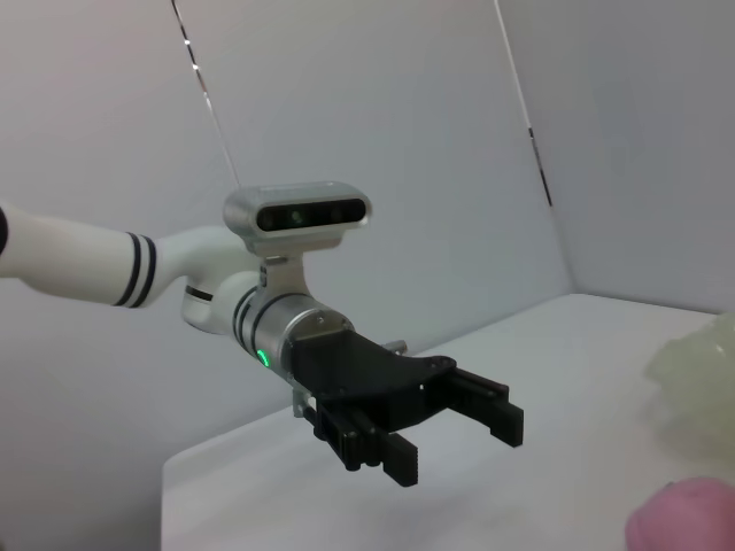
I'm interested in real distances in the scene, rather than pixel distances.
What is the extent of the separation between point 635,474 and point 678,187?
0.353m

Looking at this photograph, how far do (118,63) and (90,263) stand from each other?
37.6 centimetres

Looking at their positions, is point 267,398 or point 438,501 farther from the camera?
point 267,398

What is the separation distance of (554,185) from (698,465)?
0.520 metres

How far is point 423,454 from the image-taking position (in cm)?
62.7

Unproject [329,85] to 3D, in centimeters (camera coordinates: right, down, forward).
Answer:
(-5.7, -23.5, 85.5)

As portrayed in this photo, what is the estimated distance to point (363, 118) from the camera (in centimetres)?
87.3

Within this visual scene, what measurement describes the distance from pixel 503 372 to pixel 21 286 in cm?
54.1

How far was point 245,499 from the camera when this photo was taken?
0.651 meters

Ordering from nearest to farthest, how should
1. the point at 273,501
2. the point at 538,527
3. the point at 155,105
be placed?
the point at 538,527
the point at 273,501
the point at 155,105

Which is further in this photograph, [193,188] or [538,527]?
[193,188]

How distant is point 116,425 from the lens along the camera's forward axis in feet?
2.727

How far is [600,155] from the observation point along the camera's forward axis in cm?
82.3

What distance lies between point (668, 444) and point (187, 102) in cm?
61.6

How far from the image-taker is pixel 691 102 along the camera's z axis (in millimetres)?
667

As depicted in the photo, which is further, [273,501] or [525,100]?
[525,100]

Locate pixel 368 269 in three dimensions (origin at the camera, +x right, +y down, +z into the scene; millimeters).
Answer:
(-9, -10, 901)

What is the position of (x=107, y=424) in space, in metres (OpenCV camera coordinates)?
(-0.316, 0.174, 0.828)

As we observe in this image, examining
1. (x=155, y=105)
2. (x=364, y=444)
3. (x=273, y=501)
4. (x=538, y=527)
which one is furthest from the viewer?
(x=155, y=105)

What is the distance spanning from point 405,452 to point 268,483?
1.218 feet

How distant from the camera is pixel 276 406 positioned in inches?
34.93

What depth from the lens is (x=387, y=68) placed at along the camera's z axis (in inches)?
34.40

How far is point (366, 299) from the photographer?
0.907 metres
